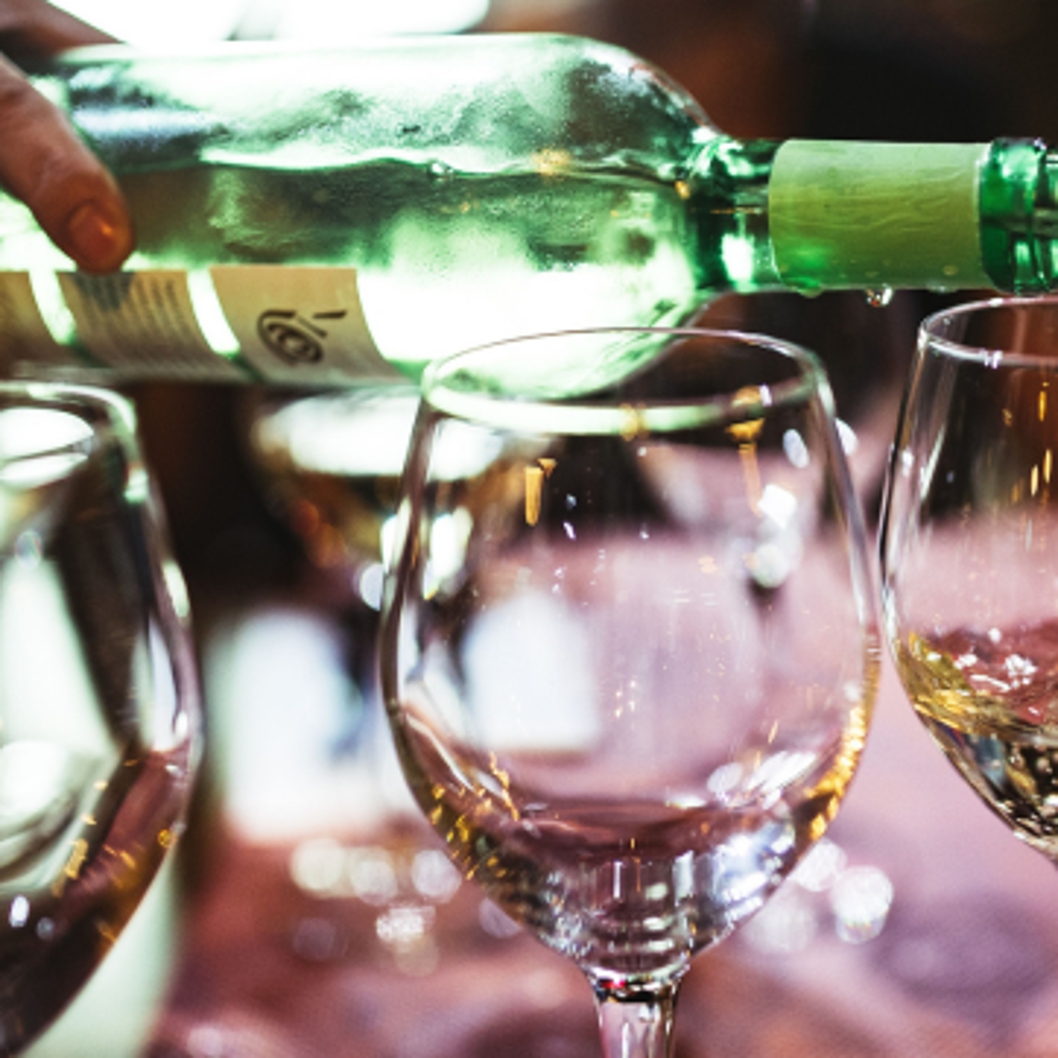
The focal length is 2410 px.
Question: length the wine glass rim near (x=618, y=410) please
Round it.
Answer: approximately 7 cm

